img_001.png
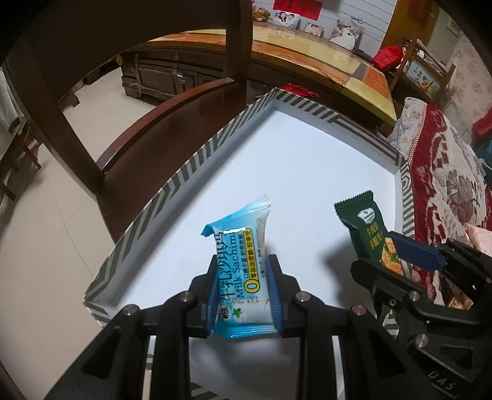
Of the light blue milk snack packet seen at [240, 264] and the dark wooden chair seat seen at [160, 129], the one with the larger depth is the dark wooden chair seat.
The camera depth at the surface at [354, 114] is 0.40 m.
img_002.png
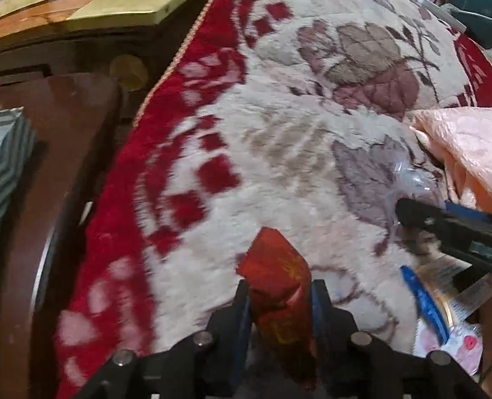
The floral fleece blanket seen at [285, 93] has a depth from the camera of 0.26 m.
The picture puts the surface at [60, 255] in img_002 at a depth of 0.14 m.
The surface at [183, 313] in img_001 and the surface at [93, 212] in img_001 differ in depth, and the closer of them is the surface at [183, 313] in img_001.
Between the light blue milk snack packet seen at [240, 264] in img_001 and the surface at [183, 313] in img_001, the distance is 0.04 m.
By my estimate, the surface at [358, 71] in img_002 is 0.28 m from the camera.
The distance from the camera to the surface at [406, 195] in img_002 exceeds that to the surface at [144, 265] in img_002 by 0.03 m.
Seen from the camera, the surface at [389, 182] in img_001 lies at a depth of 0.21 m.
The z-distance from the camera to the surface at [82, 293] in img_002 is 0.15 m.
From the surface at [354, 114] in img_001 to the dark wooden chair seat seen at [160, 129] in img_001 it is 0.47 m.
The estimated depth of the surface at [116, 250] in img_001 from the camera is 0.11 m.
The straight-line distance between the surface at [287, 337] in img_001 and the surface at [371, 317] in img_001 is 0.04 m.
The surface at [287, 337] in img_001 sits 0.07 m from the camera.
